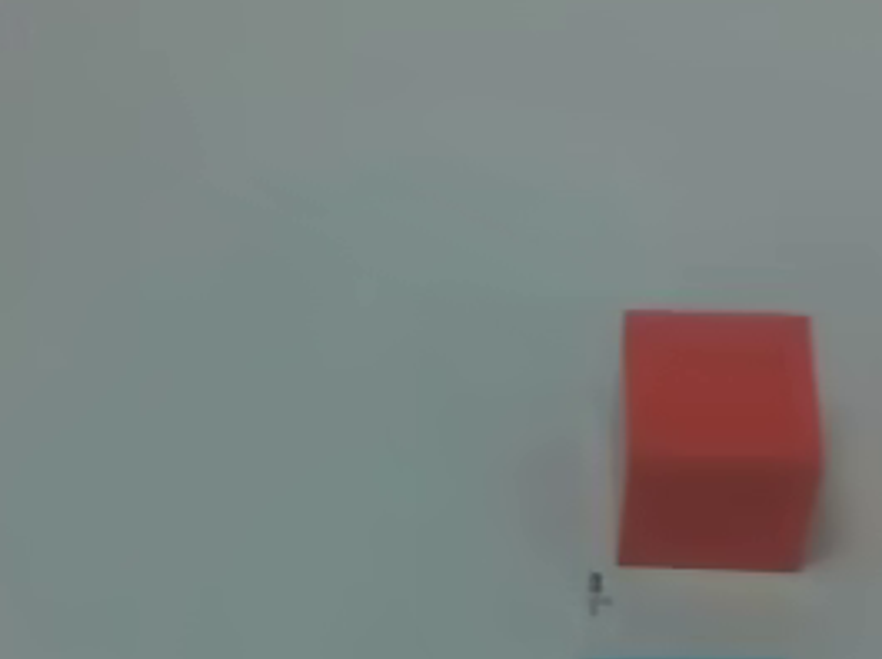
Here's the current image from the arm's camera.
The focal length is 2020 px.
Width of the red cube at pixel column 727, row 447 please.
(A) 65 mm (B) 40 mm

B

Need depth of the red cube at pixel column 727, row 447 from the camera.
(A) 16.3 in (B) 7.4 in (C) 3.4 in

A

